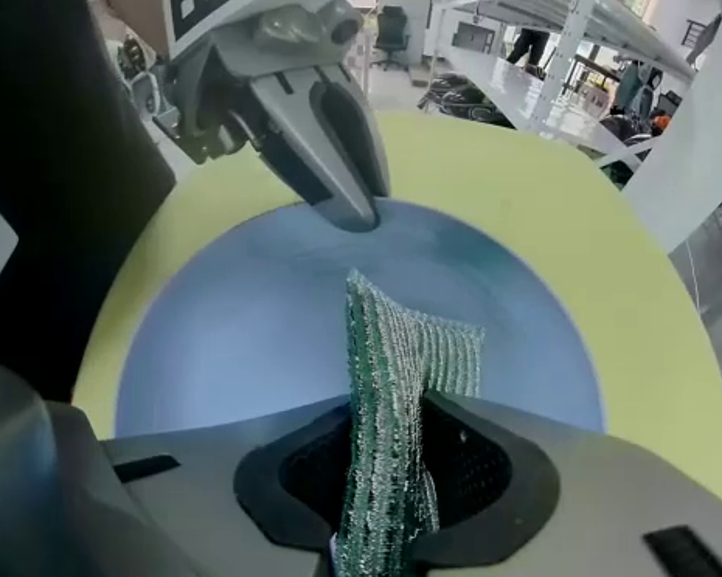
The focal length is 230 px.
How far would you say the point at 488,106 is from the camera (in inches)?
49.94

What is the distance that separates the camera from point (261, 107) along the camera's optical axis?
0.331ft

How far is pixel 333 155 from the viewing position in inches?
4.76

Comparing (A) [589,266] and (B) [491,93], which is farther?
(B) [491,93]

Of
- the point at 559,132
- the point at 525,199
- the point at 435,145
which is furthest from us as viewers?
the point at 559,132

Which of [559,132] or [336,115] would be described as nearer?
[336,115]

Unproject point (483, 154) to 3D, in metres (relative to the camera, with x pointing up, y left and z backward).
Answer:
(0.181, -0.159, -0.258)

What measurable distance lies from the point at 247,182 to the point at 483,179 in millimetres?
270

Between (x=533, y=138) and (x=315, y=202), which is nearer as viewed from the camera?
(x=315, y=202)

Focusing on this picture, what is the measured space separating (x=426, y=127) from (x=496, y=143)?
0.351 ft

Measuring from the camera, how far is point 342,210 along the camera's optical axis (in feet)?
0.46

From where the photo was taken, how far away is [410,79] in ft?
7.93

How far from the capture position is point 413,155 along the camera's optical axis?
0.26 metres

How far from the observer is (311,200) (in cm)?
14.0

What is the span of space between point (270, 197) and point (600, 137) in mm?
1060

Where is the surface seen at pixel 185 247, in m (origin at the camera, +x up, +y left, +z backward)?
(0.038, 0.171, -0.205)

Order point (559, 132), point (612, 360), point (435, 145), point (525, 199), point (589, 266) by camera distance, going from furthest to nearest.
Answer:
point (559, 132) > point (435, 145) > point (525, 199) > point (589, 266) > point (612, 360)

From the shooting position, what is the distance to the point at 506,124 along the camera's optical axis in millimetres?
1140

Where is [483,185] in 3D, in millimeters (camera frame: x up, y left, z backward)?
(118, -136, -228)

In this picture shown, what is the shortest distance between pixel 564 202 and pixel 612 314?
0.15 meters

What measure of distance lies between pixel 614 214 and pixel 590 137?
0.64 m

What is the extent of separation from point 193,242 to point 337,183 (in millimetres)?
170

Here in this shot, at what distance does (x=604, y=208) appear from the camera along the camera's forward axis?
202 millimetres
